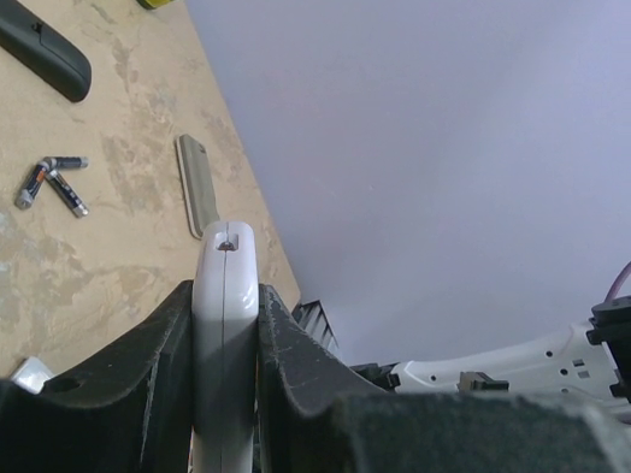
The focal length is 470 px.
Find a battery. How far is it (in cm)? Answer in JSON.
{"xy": [54, 177], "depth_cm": 35.0}
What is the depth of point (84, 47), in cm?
46.2
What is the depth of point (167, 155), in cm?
54.0
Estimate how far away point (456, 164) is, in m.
0.730
